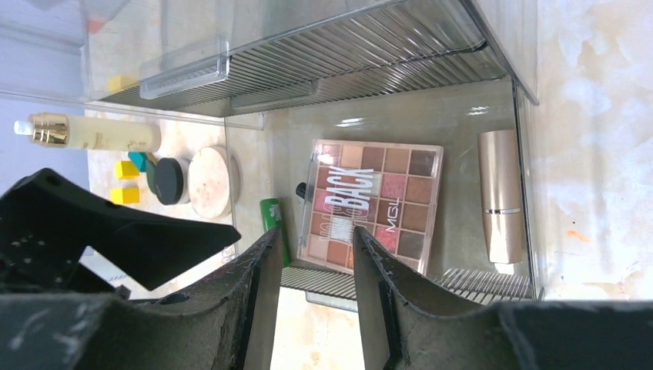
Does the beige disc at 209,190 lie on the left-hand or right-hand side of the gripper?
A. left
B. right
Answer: A
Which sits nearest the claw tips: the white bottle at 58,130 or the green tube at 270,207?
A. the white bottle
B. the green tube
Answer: B
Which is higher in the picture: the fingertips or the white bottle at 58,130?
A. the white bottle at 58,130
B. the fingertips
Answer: A
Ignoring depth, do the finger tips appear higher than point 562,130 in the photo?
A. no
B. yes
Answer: A
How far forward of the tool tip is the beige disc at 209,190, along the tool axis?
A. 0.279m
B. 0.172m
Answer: B
